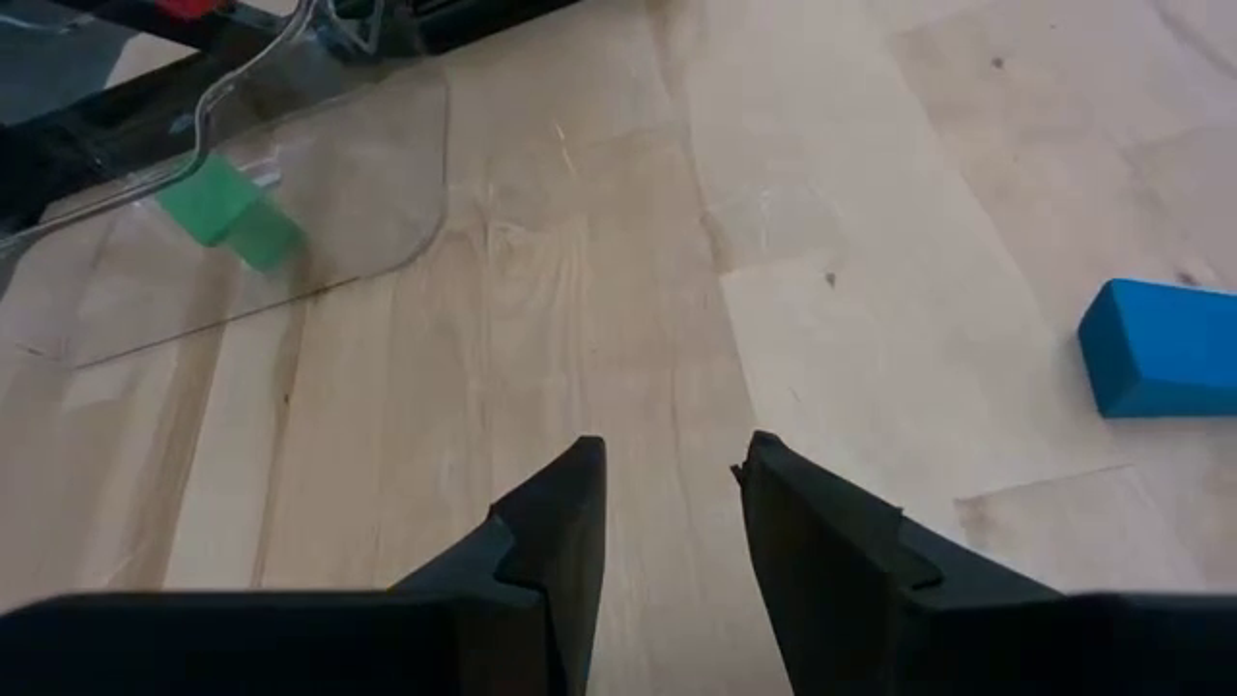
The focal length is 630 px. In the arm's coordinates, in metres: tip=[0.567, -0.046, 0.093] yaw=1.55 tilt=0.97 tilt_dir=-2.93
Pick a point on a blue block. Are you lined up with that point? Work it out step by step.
Blue block: pixel (1156, 329)
Going straight down, the gripper lands at: (760, 575)
Error right in the picture ≈ 0.109 m
Error up in the picture ≈ 0.047 m
Picture right, in the arm's axes = (cos(yaw), sin(yaw)) = (cos(1.55), sin(1.55)) = (0.021, 1.000)
Picture up, in the arm's axes = (-sin(yaw), cos(yaw)) = (-1.000, 0.021)
Move = error right × picture right + error up × picture up = 0.109 × (0.021, 1.000) + 0.047 × (-1.000, 0.021) = (-0.045, 0.110) m
New position = tip + move = (0.567, -0.046) + (-0.045, 0.110) = (0.522, 0.064) m
Length of the move = √((-0.045)² + 0.110²) = 0.119 m
Lined up (within 0.02 m)? 0.119 ≥ 0.02, so no
